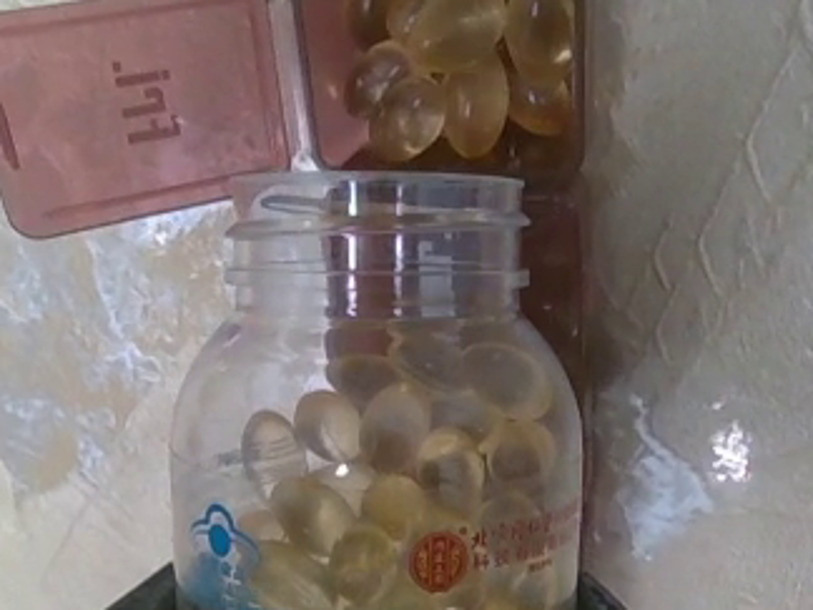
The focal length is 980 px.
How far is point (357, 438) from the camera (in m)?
0.104
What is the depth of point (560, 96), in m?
0.126
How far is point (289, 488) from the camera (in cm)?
10.5
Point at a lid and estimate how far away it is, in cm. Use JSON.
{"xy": [116, 109], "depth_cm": 12.4}
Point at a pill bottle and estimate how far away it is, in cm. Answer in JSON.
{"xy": [380, 448], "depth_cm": 10.4}
